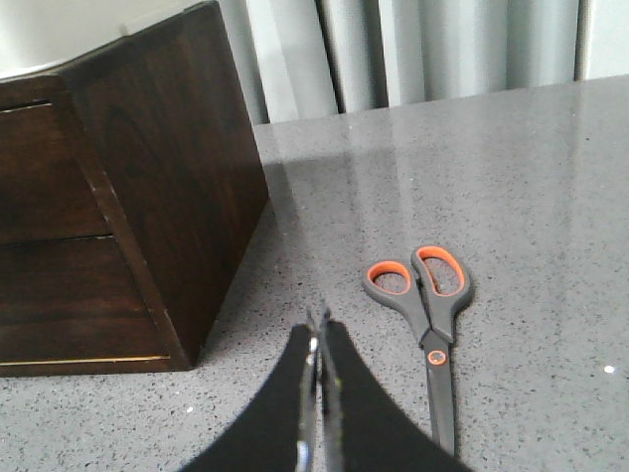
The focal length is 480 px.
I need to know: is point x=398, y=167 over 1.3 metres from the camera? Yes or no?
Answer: No
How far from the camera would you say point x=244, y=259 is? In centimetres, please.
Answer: ~45.2 centimetres
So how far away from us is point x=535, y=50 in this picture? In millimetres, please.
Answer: ~658 millimetres
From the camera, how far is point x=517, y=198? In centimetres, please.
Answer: ~46.0 centimetres
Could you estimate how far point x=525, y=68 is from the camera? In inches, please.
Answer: ~26.8 inches
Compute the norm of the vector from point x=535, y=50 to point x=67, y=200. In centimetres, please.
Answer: ~62.7 centimetres
